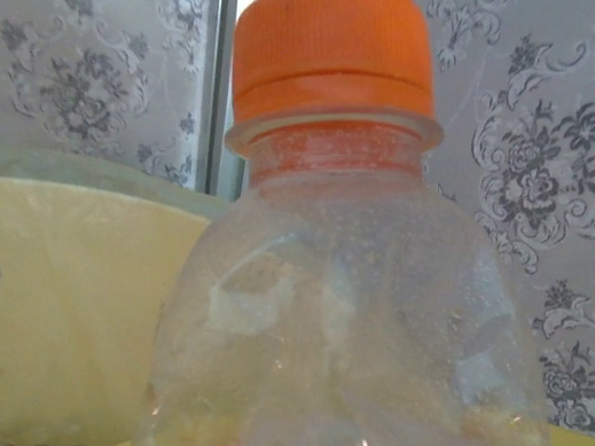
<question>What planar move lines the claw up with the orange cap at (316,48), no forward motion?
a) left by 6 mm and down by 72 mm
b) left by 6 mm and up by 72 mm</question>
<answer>b</answer>
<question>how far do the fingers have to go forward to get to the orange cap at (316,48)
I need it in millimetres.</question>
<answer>13 mm</answer>
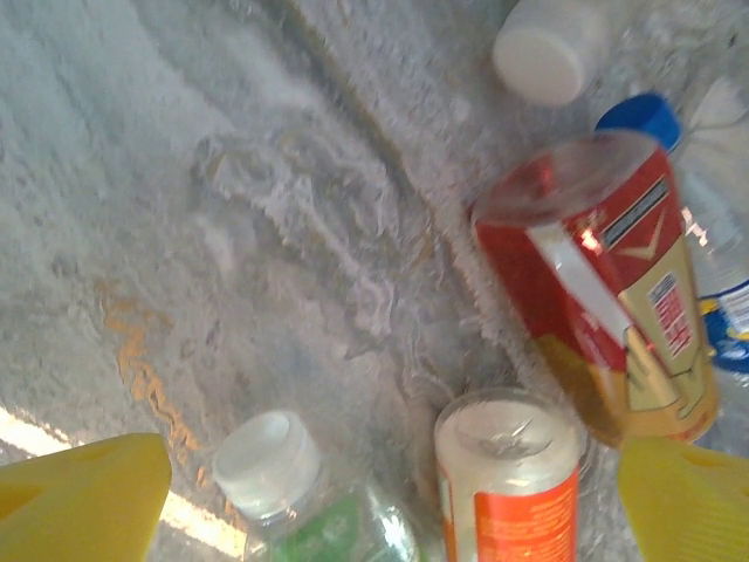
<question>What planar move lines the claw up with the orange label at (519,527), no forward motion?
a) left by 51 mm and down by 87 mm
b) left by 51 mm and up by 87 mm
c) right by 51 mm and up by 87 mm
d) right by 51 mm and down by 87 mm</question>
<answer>d</answer>
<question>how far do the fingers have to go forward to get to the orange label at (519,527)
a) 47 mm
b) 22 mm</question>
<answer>a</answer>
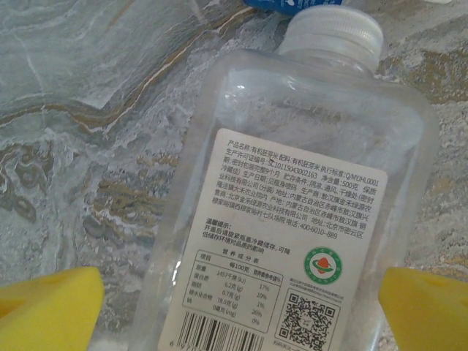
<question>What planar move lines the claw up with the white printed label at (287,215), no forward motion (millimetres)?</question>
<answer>Right by 15 mm and up by 17 mm</answer>
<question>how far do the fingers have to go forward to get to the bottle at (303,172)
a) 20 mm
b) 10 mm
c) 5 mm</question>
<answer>a</answer>
